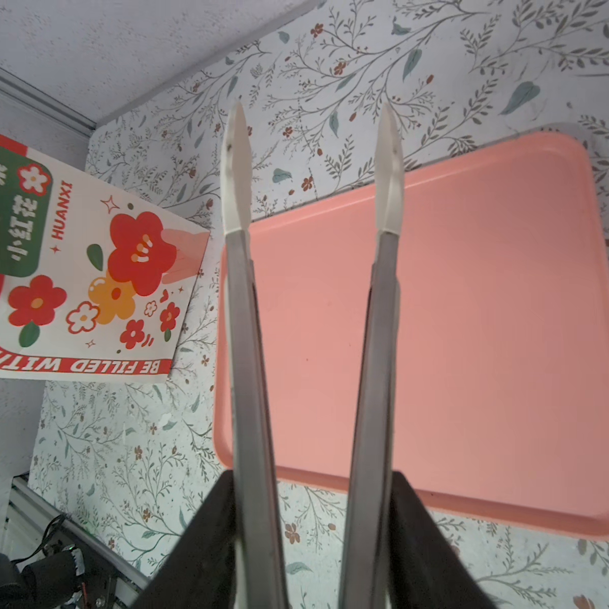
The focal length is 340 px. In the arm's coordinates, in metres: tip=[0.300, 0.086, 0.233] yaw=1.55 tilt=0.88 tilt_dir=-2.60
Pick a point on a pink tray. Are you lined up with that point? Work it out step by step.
Pink tray: at (518, 445)
Going straight down, the gripper lands at: (310, 490)
Error right in the picture ≈ 0.039 m
Error up in the picture ≈ -0.013 m, after correcting for the viewing angle (in raw pixels, the point is above the landing spot)
Picture right, in the arm's axes = (cos(yaw), sin(yaw)) = (cos(1.55), sin(1.55)) = (0.021, 1.000)
Picture up, in the arm's axes = (-sin(yaw), cos(yaw)) = (-1.000, 0.021)
Move = error right × picture right + error up × picture up = 0.039 × (0.021, 1.000) + (-0.013) × (-1.000, 0.021) = (0.014, 0.039) m
Target = tip + move = (0.300, 0.086) + (0.014, 0.039) = (0.314, 0.125) m
Distance to move = √(0.014² + 0.039²) = 0.041 m
Lined up (within 0.02 m)? 0.041 ≥ 0.02, so no
